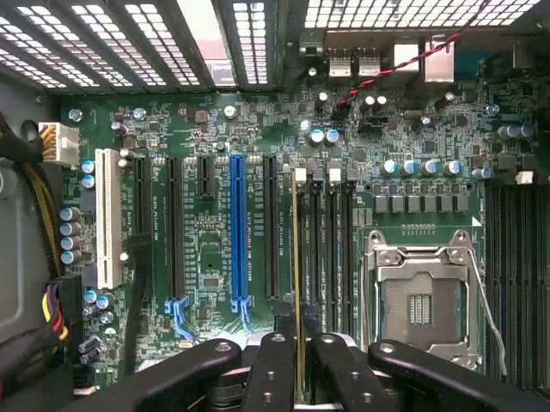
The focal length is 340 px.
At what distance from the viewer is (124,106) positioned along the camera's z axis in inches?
8.63

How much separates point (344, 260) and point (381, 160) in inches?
2.74

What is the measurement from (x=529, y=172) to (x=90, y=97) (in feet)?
0.914

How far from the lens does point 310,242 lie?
0.218m

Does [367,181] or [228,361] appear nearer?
[228,361]

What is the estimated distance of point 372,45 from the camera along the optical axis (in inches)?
7.77

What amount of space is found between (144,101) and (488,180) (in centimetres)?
22.8

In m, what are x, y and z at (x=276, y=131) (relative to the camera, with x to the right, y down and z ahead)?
(0.001, -0.051, 0.220)

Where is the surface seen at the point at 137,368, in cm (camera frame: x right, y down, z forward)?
(-9.0, 10.4, 22.0)

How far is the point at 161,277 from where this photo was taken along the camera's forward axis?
0.220 metres

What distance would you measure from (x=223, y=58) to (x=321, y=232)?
11.7 centimetres

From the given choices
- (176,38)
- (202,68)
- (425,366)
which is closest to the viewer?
(425,366)

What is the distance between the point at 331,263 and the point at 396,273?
42mm

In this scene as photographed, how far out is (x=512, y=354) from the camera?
218 millimetres

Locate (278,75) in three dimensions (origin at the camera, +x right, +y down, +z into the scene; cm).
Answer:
(0.3, -7.8, 19.5)

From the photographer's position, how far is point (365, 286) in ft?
0.712

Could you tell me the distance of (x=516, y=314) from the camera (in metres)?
0.219

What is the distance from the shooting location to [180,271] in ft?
0.710

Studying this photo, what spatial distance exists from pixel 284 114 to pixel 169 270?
12.4 cm

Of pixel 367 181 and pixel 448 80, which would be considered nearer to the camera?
pixel 448 80

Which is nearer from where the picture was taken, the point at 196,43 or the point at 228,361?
the point at 228,361

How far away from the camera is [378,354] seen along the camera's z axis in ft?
0.315

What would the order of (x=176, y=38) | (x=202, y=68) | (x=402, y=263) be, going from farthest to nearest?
(x=402, y=263)
(x=202, y=68)
(x=176, y=38)
